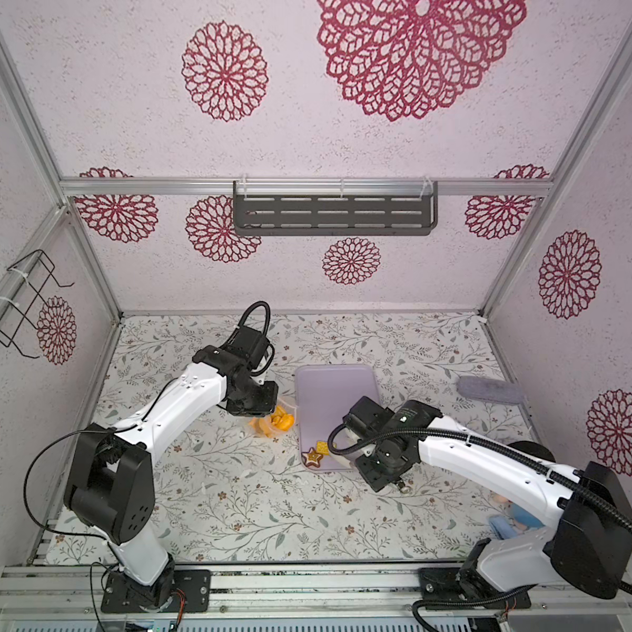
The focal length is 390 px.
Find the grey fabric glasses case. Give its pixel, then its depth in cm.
(484, 388), 102.0 cm
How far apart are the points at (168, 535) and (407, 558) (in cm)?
49.8
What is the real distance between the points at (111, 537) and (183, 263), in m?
0.828
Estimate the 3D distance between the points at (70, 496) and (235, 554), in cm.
43.4
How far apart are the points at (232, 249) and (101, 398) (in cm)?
54.1
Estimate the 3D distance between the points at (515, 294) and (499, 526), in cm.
67.9
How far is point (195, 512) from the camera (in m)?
0.855
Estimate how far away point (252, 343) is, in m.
0.698
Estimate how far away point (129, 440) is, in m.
0.474
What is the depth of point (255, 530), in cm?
83.4
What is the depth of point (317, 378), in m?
1.072
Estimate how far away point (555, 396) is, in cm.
99.1
